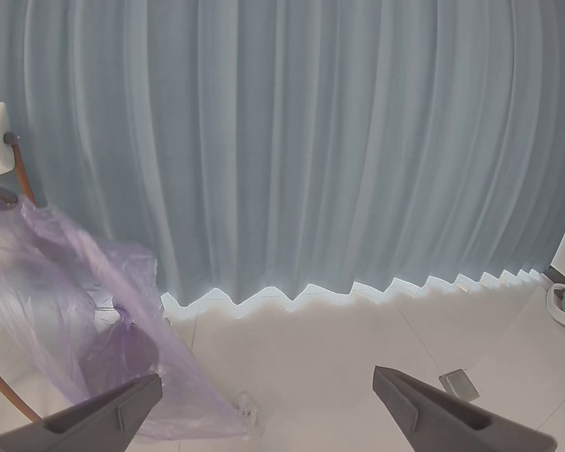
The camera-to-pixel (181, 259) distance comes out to 0.688 m.
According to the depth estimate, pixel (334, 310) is 0.787 m from the camera.
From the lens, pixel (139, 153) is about 0.586 m away.
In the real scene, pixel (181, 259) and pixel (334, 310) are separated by 0.562 m, point to point.
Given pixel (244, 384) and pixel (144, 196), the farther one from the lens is pixel (144, 196).
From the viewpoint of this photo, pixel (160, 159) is 0.558 m away.
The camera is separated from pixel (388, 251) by 0.804 m.
